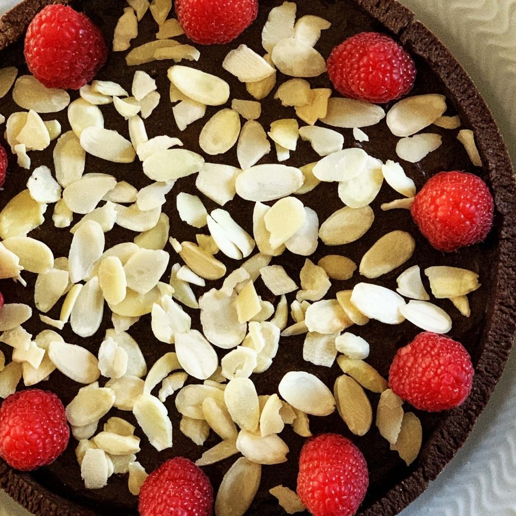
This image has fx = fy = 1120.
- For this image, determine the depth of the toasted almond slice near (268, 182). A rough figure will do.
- Roughly 31cm from the viewpoint.
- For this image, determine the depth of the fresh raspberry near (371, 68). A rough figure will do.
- Roughly 30cm from the viewpoint.
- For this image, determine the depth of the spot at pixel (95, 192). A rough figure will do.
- Roughly 31cm from the viewpoint.
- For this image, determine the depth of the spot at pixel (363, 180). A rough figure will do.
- Roughly 31cm from the viewpoint.
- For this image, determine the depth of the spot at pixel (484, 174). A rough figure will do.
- Roughly 31cm from the viewpoint.
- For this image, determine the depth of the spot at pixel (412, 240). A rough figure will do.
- Roughly 31cm from the viewpoint.
